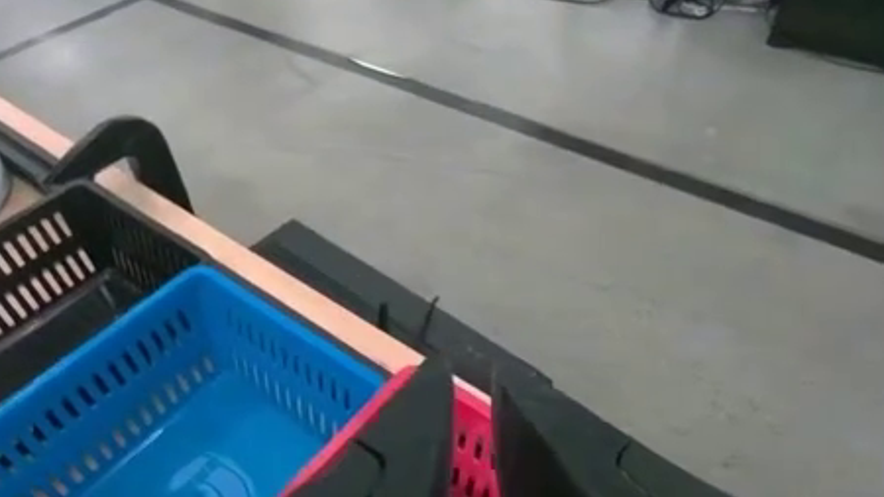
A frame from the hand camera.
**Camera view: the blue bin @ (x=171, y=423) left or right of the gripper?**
left

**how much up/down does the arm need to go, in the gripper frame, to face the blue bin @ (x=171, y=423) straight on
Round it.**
11 centimeters down

